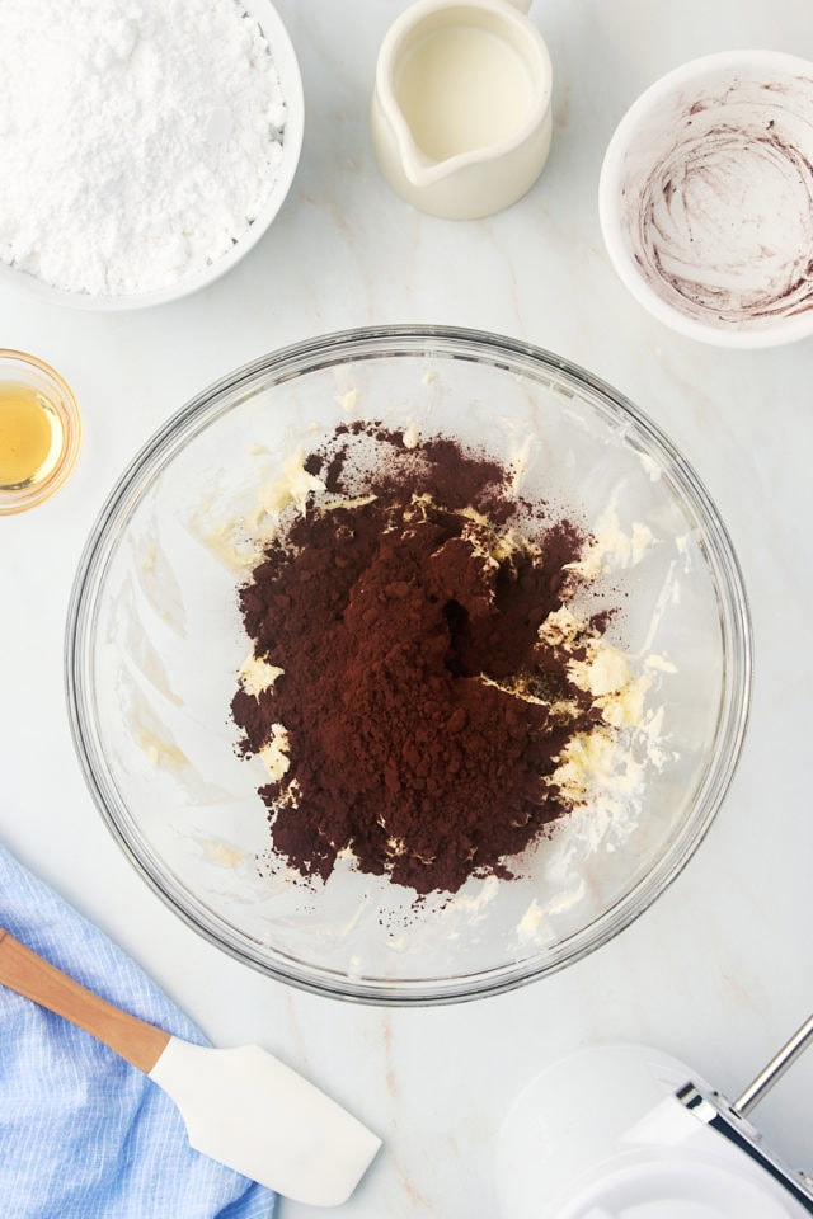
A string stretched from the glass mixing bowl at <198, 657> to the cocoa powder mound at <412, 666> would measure 10.0 centimeters.
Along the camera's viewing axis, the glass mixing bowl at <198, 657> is 51.3 centimeters out.
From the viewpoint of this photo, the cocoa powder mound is 45.4 centimeters away.
